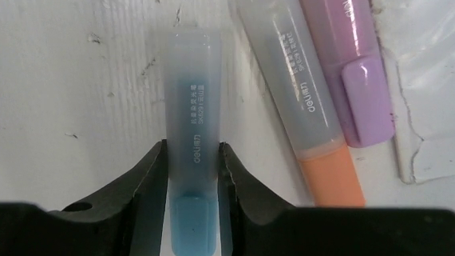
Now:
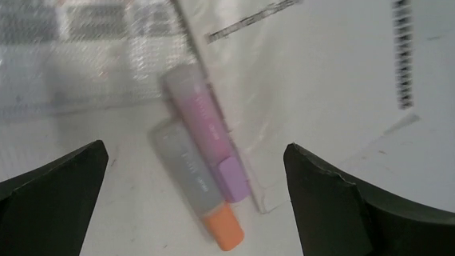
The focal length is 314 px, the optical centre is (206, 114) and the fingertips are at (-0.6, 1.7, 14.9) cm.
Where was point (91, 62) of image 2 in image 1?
out of view
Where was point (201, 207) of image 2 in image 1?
[299, 138]
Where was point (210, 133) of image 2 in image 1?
[338, 1]
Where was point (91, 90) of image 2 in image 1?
out of view
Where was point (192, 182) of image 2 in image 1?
[290, 89]
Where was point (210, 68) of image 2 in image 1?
out of view
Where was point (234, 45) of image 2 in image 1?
out of view
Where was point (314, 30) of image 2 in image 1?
out of view
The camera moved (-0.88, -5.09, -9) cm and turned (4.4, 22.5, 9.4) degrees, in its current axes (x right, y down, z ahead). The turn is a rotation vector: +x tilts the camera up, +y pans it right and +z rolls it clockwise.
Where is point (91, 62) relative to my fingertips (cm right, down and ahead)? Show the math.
In image 1: out of view, so can't triangulate
Estimated depth: about 19.1 cm
Right of the camera = (x - centre x) * depth / focal length = (91 - 206) * 19.1 / 314 = -7.0 cm
Down from the camera = (y - centre y) * depth / focal length = (62 - 114) * 19.1 / 314 = -3.2 cm
Offset = (right, down, depth) - fingertips = (-7.0, -3.2, 19.1) - (-0.6, 1.7, 14.9) = (-6.4, -4.9, 4.2) cm
Between the fingers? no
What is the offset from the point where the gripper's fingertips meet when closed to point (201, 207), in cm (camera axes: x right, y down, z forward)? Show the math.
In image 1: (299, 138)
Lens distortion: small
With the camera's turn undone = (299, 138) rotated by (-4.4, -22.5, -9.4) degrees = (178, 156)
Disparity in y = 156 - 207 = -51 px
Pixels from centre = 156 - 114 = 42 px
Depth = (focal length * move down - pixels from centre * move ahead) / disparity = (314 * (-5.09) - 42 * (-9)) / (-51) = (-1598.26 - (-378)) / (-51) = -1220.26 / (-51) = 23.9 cm
Right of the camera = (x - centre x) * depth / focal length = (201 - 206) * 23.9 / 314 = -0.4 cm
Down from the camera = (y - centre y) * depth / focal length = (207 - 114) * 23.9 / 314 = 7.1 cm
Offset = (right, down, depth) - fingertips = (-0.4, 7.1, 23.9) - (-0.6, 1.7, 14.9) = (0.2, 5.4, 9.0) cm
Between the fingers? no
